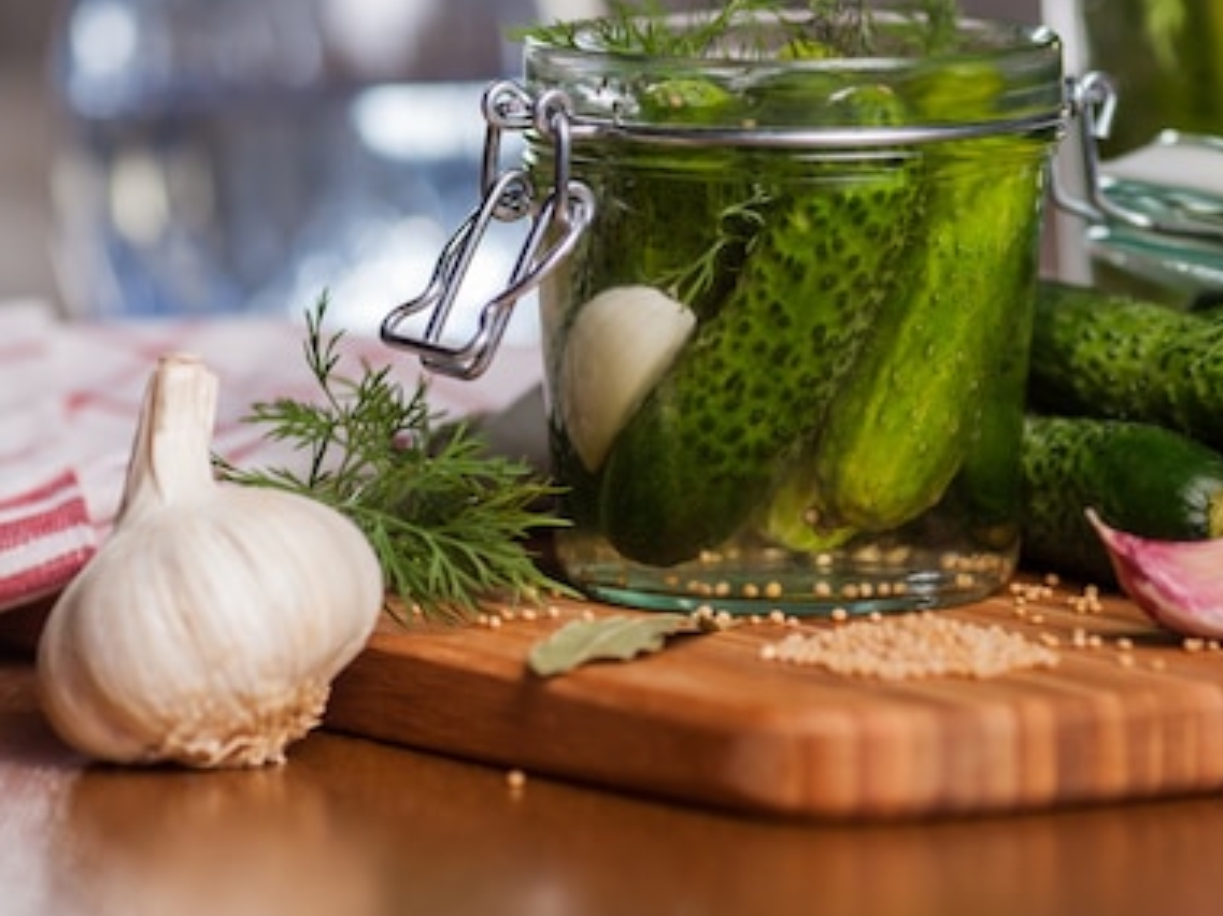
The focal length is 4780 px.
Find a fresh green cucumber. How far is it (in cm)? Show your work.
Pixel: (756, 366)
Edges: (634, 559), (901, 166)
Apparent span = sqrt((901 - 634)^2 + (559 - 166)^2) = 475 px
True span: about 8.0 cm
Distance = focal length * true span / apparent span = 4780 * 8.0 / 475 = 80.5 cm
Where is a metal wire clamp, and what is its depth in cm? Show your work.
Pixel: (488, 211)
Edges: (434, 372), (563, 98)
Apparent span = sqrt((563 - 434)^2 + (372 - 98)^2) = 303 px
True span: about 5.3 cm
Distance = focal length * true span / apparent span = 4780 * 5.3 / 303 = 83.6 cm
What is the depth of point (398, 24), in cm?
123.3
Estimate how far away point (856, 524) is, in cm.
81.5
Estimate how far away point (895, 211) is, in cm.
81.4
